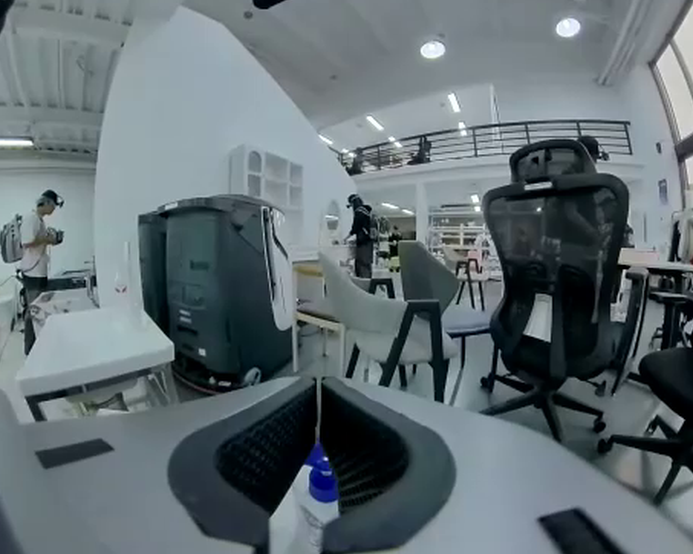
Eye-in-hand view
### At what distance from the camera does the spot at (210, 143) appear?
Roughly 198.1 cm from the viewpoint.

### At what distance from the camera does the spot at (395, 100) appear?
Roughly 531.4 cm from the viewpoint.

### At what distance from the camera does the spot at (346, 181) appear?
Roughly 465.6 cm from the viewpoint.

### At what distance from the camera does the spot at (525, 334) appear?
Roughly 73.5 cm from the viewpoint.

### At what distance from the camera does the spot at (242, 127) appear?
Roughly 233.5 cm from the viewpoint.

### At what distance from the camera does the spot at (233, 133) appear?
Roughly 223.3 cm from the viewpoint.

